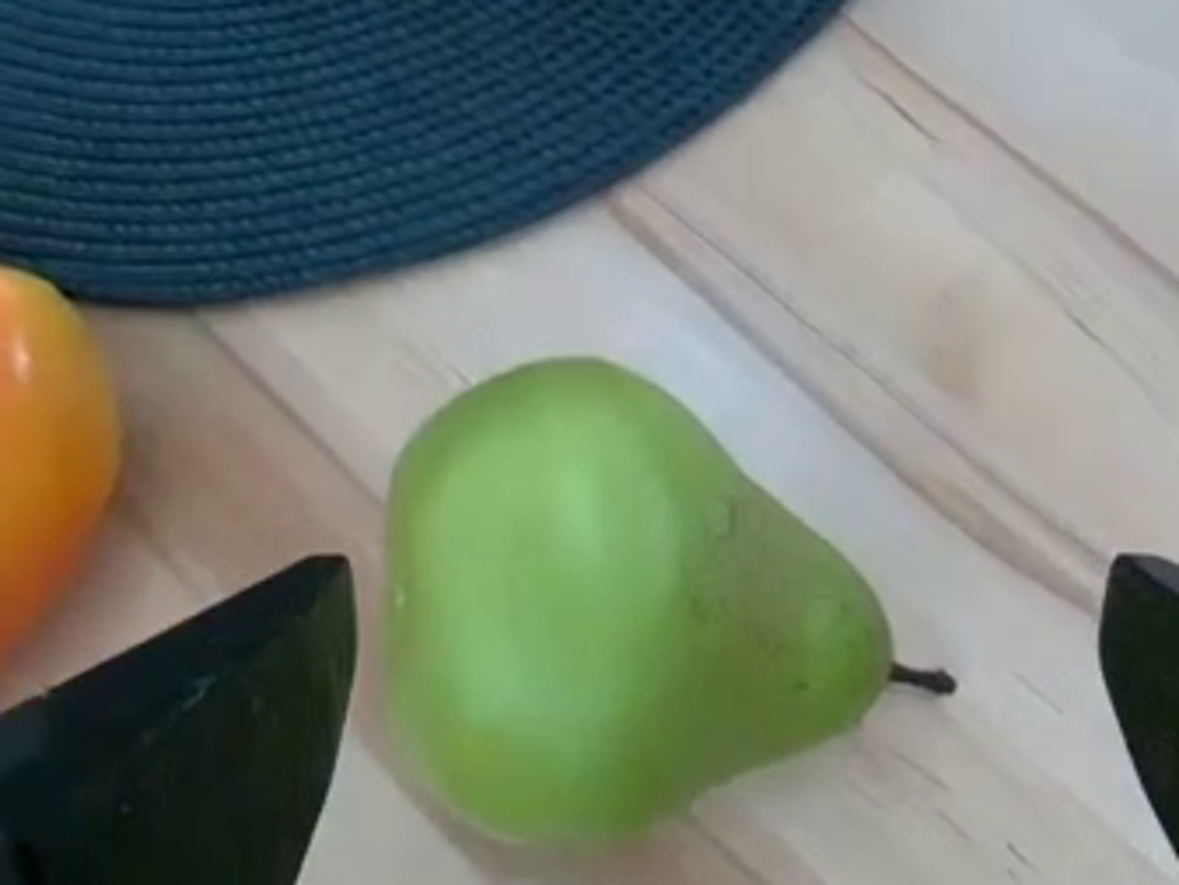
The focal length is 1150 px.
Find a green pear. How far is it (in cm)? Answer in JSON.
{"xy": [634, 648], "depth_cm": 15.6}
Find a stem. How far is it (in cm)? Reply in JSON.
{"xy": [921, 680], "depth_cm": 21.0}
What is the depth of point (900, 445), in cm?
22.5
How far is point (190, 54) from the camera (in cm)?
25.9
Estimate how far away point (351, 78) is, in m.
0.25
